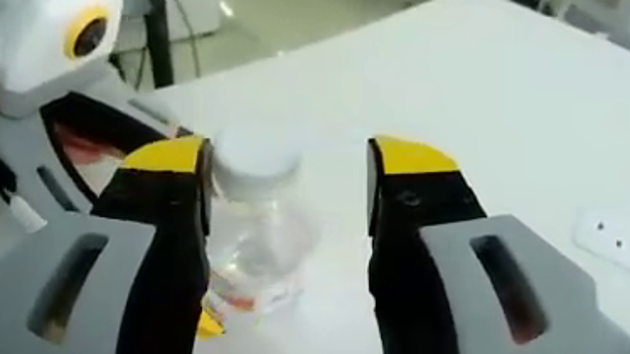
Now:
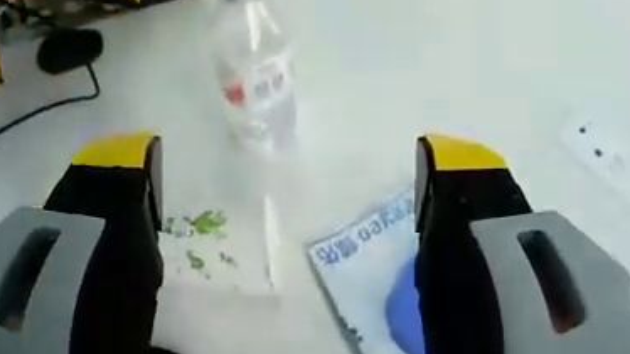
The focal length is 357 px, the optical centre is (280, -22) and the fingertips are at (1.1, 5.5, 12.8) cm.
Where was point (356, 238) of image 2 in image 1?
out of view
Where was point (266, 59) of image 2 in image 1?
[284, 279]
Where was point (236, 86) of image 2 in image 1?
[244, 299]
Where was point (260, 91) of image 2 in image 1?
[276, 300]
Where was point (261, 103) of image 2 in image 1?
[273, 305]
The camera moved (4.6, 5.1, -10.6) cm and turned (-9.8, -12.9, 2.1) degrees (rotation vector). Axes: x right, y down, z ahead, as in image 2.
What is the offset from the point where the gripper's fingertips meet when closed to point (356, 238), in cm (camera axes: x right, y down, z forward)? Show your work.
Match in image 1: out of view, so can't triangulate
Depth by eye ≈ 19.7 cm
Right of the camera ≈ 5.3 cm
Down from the camera ≈ 18.3 cm
Offset = (right, down, depth) − fingertips = (5.3, 18.3, 19.7) − (1.1, 5.5, 12.8) = (4.2, 12.8, 6.9) cm
Between the fingers? no
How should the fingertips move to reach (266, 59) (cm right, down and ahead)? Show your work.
Match in image 1: (284, 279)
Lens distortion: too large to triangulate
Depth by eye ≈ 23.7 cm
Right of the camera = (x − centre x) × depth / focal length = (266 − 280) × 23.7 / 357 = -0.9 cm
Down from the camera = (y − centre y) × depth / focal length = (59 − (-22)) × 23.7 / 357 = 5.4 cm
Offset = (right, down, depth) − fingertips = (-0.9, 5.4, 23.7) − (1.1, 5.5, 12.8) = (-2.0, -0.1, 10.9) cm
Between the fingers? no
